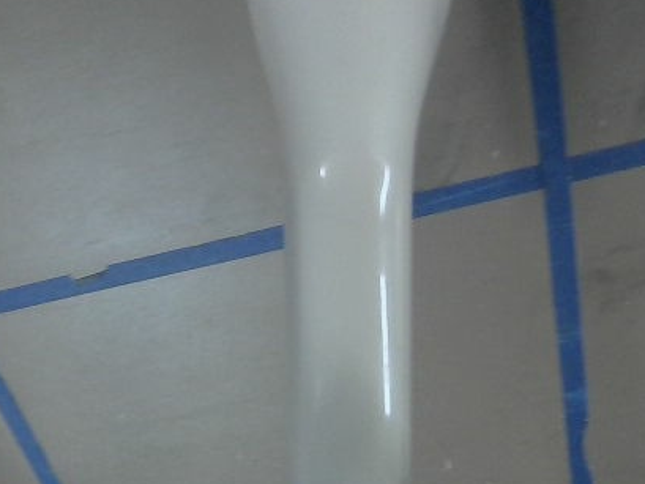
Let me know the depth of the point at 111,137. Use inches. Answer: It's about 10.4 inches away.
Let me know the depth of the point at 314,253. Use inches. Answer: It's about 5.2 inches away.
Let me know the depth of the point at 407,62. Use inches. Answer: It's about 5.0 inches away.
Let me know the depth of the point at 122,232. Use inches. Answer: It's about 11.1 inches away.
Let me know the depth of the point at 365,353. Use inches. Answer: It's about 5.2 inches away.
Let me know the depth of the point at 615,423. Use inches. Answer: It's about 12.7 inches away.
